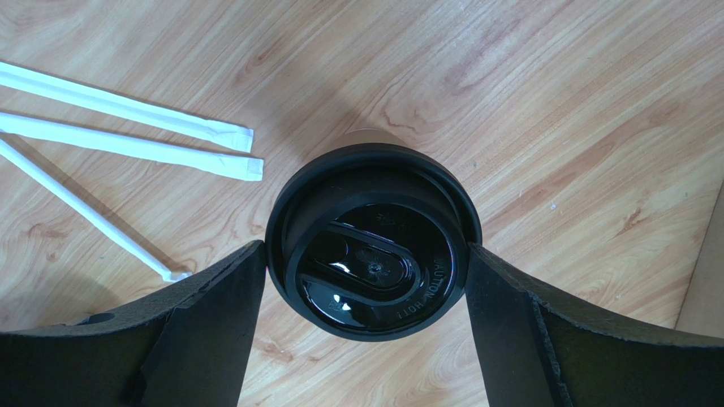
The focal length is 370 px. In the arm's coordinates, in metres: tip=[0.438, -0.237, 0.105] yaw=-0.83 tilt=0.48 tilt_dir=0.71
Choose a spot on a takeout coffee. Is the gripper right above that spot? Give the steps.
Takeout coffee: at (373, 239)
Spot straight below the gripper: (365, 253)
Error right in the picture ≈ 0.002 m
Error up in the picture ≈ 0.013 m
Picture right, in the arm's axes = (cos(yaw), sin(yaw)) = (cos(-0.83), sin(-0.83)) = (0.675, -0.738)
Picture up, in the arm's axes = (-sin(yaw), cos(yaw)) = (0.738, 0.675)
Move = error right × picture right + error up × picture up = 0.002 × (0.675, -0.738) + 0.013 × (0.738, 0.675) = (0.011, 0.007) m
Target = tip + move = (0.438, -0.237) + (0.011, 0.007) = (0.449, -0.230) m
Distance to move = √(0.011² + 0.007²) = 0.013 m
Lined up (within 0.02 m)? 0.013 < 0.02, so yes
